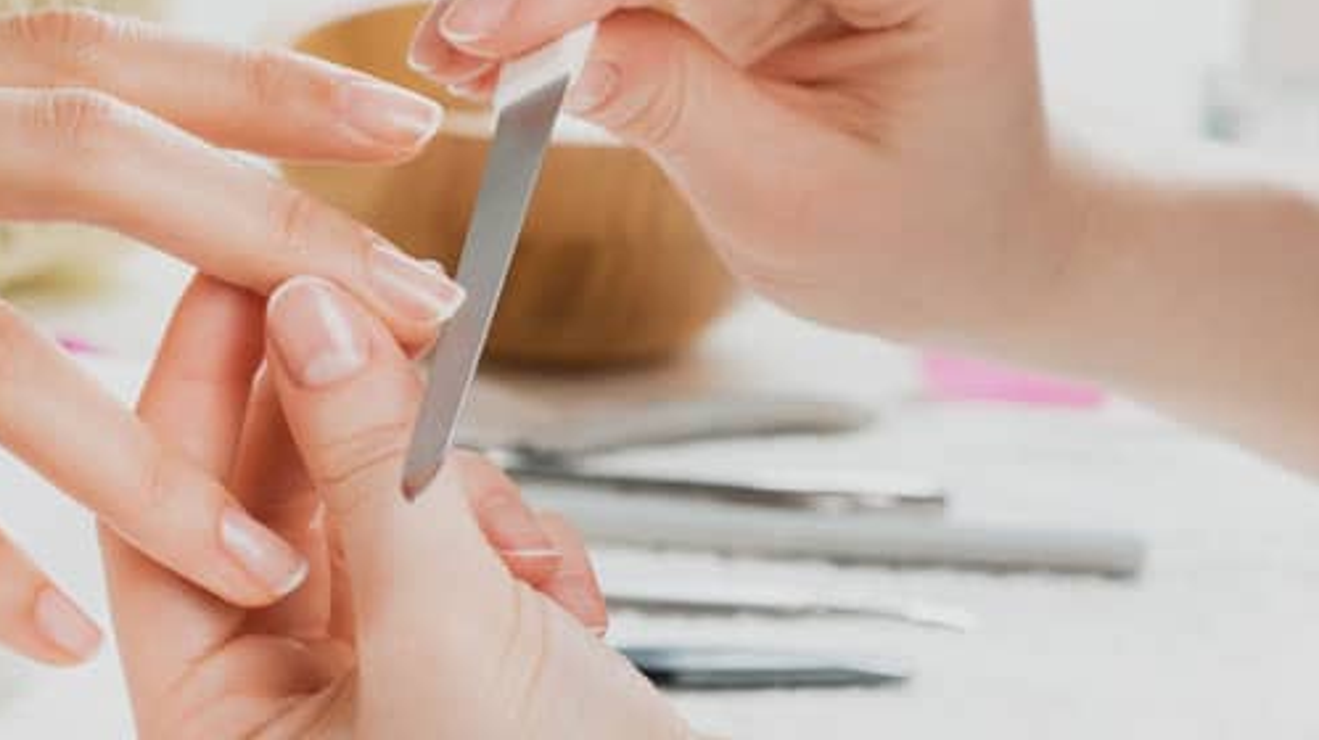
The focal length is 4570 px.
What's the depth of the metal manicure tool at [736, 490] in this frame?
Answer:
80.3 cm
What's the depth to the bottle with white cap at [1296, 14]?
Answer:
97.7 cm
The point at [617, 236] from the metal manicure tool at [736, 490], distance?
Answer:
5.9 cm
